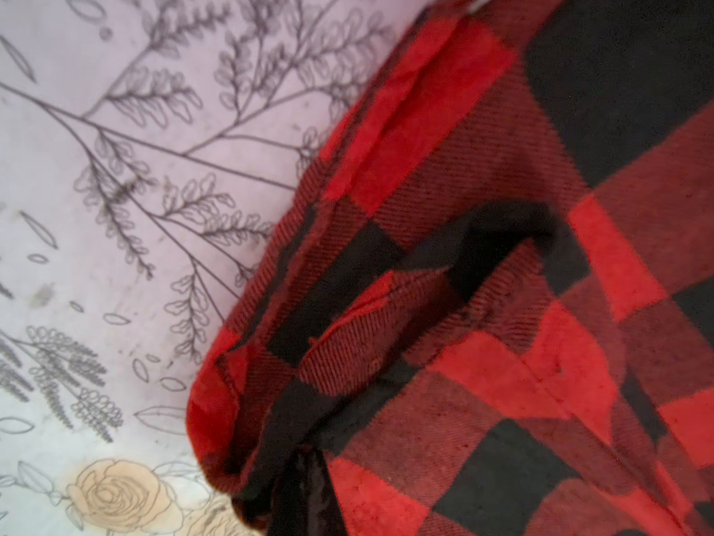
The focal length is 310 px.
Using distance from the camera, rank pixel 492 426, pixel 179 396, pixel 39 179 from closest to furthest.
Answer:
1. pixel 39 179
2. pixel 179 396
3. pixel 492 426

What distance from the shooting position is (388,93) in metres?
0.071

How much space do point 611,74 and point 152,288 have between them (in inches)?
4.34

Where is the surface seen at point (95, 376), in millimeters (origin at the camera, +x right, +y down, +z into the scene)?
(-67, 26, 70)

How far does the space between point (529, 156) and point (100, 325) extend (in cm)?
10.7

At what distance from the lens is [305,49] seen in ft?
0.216

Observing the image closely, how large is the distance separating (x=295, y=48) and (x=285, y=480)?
9.3cm

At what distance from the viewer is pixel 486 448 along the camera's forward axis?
0.106 meters

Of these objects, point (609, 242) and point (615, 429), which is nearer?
point (609, 242)

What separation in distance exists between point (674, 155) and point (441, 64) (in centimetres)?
6.0

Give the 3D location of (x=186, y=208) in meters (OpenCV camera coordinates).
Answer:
(-0.039, -0.012, 0.067)

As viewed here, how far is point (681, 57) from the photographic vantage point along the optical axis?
80mm

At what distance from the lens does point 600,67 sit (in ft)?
0.250

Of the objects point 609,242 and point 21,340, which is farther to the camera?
point 609,242

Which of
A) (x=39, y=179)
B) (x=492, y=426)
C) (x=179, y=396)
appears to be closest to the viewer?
(x=39, y=179)

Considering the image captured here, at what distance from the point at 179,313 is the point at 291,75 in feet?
0.187

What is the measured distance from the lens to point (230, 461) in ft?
0.260

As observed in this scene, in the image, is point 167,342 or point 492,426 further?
point 492,426

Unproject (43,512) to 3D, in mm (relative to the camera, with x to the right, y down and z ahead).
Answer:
(-91, 66, 74)

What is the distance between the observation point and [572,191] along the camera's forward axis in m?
0.083

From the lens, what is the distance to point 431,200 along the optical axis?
79 millimetres

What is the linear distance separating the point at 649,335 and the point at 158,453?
0.150 m

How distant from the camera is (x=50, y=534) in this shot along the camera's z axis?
0.077 m
